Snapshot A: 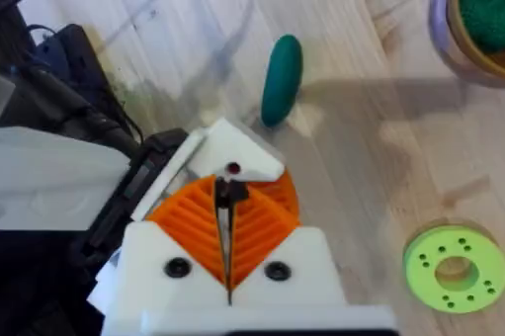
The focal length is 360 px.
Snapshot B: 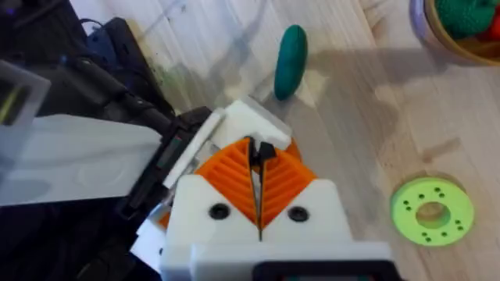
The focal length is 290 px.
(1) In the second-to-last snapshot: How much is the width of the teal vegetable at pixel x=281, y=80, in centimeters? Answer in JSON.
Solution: {"result_cm": 3.5}
